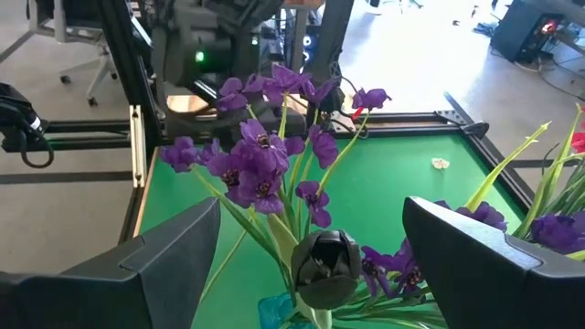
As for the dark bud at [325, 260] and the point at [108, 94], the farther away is the point at [108, 94].
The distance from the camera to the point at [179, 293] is 7.5 centimeters.
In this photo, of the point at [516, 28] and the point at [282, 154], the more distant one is the point at [516, 28].
